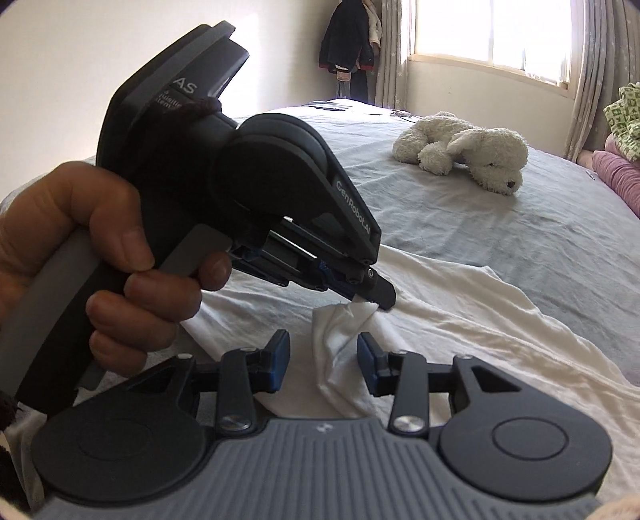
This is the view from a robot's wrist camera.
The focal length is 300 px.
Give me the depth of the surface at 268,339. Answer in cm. around 16.2 centimetres
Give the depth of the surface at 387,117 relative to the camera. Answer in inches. around 47.0 inches
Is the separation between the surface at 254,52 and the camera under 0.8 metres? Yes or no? no
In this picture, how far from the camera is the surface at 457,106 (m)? around 1.991 metres
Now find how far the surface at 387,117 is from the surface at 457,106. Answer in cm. around 130.2 centimetres
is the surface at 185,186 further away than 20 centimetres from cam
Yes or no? no
